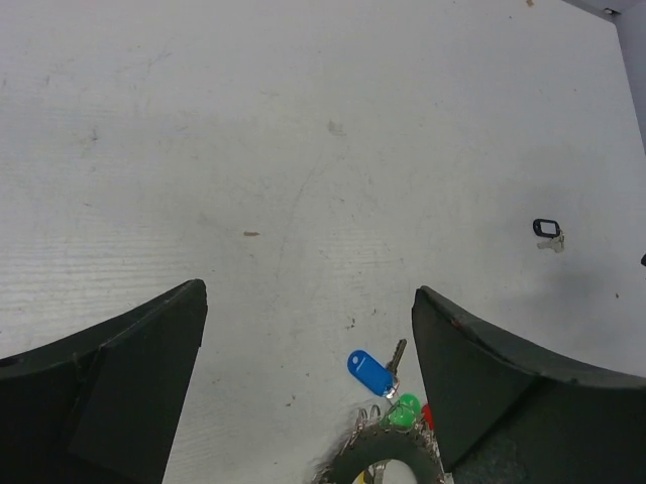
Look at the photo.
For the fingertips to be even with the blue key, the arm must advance 50 mm.
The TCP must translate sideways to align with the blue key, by 41 mm to the right.
